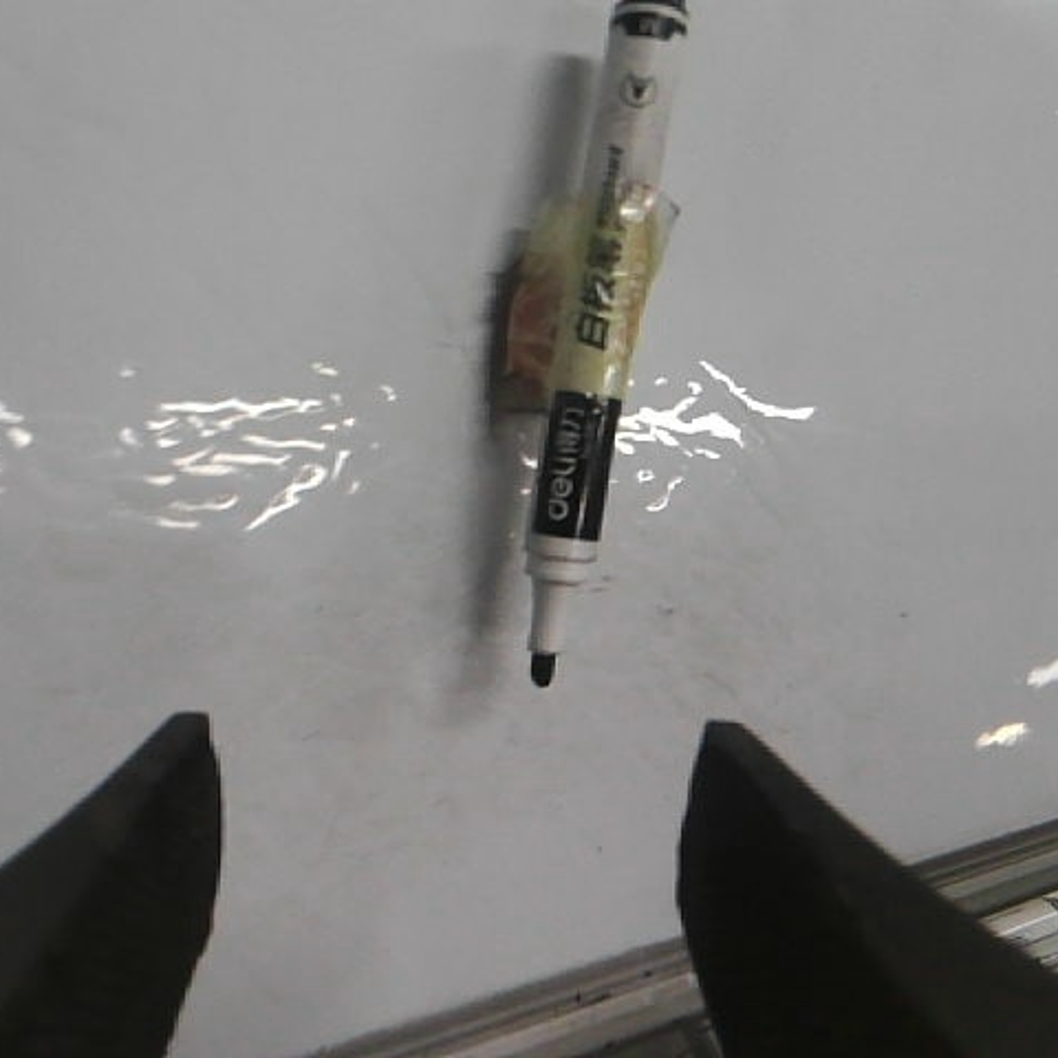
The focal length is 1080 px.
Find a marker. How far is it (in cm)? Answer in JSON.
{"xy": [624, 214], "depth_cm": 21.2}
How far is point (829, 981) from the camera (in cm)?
7.9
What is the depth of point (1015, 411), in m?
0.294
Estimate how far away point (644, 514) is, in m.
0.241
